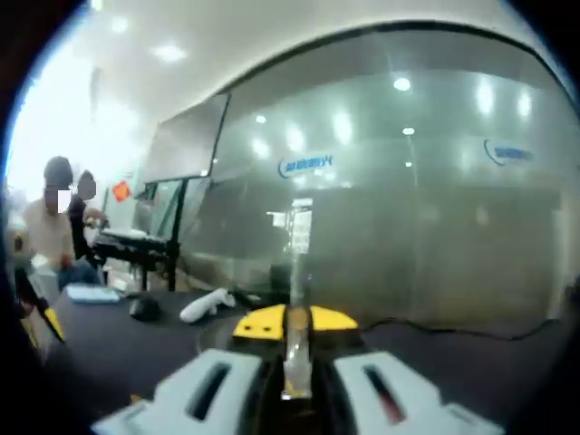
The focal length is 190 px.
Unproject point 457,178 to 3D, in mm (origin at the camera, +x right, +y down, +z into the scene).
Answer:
(486, -126, 418)

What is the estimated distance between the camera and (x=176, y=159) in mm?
688

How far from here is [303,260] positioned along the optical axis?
672 mm

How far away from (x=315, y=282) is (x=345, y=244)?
0.566 feet

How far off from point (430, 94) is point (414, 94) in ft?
0.240

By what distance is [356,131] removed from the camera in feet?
2.104

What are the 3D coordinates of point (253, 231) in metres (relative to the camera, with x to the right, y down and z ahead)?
(-0.193, 0.053, 0.819)

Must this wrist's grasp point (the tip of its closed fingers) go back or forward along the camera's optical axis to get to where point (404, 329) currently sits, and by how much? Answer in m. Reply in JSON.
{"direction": "forward", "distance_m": 0.254}

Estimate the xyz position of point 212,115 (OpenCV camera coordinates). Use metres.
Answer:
(-0.346, -0.424, 0.638)

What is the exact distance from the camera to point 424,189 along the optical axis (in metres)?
0.481

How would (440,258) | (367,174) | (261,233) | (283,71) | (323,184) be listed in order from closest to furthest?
(440,258) → (367,174) → (323,184) → (261,233) → (283,71)

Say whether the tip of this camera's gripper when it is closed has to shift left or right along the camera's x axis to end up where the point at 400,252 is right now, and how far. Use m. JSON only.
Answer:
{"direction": "right", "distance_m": 0.291}

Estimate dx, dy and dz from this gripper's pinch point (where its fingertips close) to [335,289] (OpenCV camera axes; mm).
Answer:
(116, 178, 468)

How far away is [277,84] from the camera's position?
0.974m

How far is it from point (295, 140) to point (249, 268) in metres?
0.595

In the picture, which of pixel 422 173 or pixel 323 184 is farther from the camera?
pixel 323 184

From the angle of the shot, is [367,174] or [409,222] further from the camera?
[367,174]

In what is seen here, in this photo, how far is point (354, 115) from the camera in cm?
65.5

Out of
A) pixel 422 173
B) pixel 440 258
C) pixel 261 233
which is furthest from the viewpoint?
pixel 261 233

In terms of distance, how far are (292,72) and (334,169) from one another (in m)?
0.826

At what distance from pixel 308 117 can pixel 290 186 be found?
0.340 metres

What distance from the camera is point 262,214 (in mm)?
807

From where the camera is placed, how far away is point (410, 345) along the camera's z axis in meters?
0.291

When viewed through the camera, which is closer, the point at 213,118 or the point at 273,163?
the point at 213,118

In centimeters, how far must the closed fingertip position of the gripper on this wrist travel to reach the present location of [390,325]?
44.5

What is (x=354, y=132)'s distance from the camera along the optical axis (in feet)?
2.115

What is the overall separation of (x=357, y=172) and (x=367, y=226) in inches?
7.35
